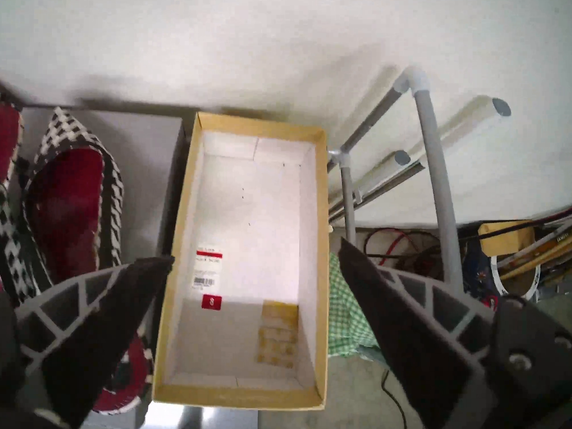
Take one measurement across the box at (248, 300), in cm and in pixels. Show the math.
Physical size ≈ 27.8 cm
Opposite edges: (237, 407), (268, 121)
Size in pixels = √((268 − 237)² + (407 − 121)²) = 288 px
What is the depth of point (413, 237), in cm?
131.4
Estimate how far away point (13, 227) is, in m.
0.186
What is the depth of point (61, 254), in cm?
20.9
